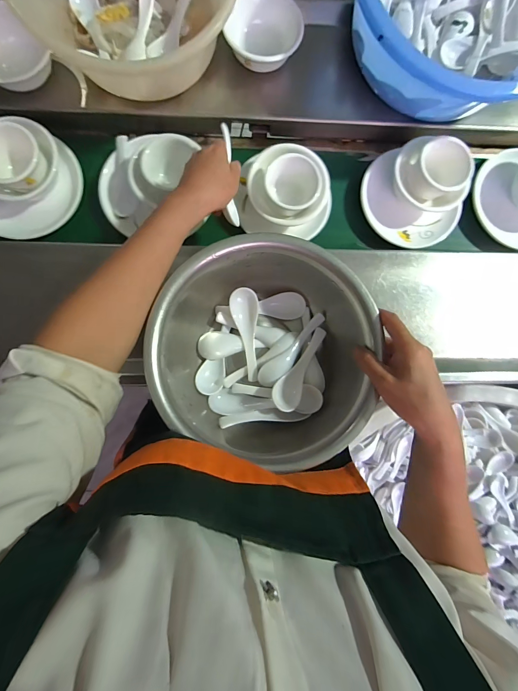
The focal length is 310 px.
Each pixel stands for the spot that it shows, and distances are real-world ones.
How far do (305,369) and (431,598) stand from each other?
237 millimetres

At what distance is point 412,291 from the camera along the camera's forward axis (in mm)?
453

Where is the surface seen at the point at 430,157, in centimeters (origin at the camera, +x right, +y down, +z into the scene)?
(25.8, -28.5, 45.1)

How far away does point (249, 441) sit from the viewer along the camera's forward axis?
0.38 m

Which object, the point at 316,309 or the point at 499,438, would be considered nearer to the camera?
the point at 316,309

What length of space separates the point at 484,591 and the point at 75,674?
1.177 ft

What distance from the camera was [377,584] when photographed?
0.20 m

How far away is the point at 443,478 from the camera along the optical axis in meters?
0.30

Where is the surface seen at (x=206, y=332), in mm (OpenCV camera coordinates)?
(-71, -19, 412)

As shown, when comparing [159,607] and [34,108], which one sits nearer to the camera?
[159,607]

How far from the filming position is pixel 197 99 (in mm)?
440

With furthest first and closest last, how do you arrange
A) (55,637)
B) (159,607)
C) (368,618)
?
1. (368,618)
2. (159,607)
3. (55,637)

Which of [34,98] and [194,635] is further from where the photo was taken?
[34,98]

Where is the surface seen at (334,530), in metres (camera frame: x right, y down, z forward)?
(0.055, 0.133, 0.230)

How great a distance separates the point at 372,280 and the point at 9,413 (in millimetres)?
434

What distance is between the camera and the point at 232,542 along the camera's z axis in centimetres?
21.0

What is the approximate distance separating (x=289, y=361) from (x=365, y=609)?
24.6cm

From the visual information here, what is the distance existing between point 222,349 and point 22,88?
450 millimetres

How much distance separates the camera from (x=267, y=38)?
0.42 m

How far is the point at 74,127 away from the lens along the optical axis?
0.46 m

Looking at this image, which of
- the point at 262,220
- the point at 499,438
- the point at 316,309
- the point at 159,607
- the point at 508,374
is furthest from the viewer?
the point at 499,438

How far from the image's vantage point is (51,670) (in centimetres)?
13.1

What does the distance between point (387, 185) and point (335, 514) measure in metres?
0.46
